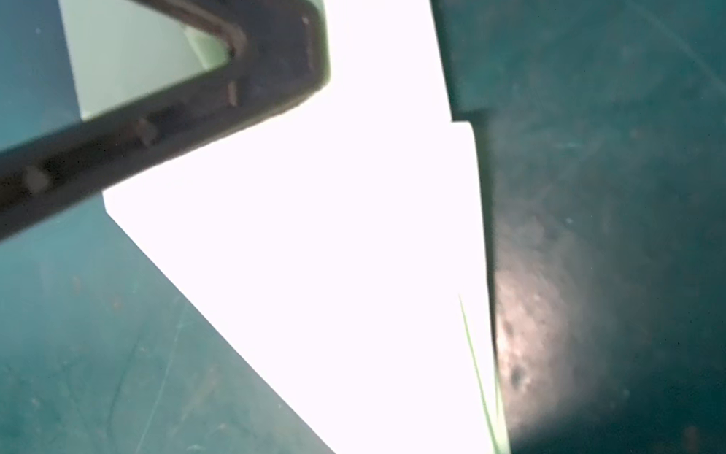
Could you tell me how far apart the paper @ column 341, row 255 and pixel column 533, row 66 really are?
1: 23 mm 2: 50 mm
2
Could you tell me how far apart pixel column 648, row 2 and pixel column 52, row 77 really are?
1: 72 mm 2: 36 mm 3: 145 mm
3
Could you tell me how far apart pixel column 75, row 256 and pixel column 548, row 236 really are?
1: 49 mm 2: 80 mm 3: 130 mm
3
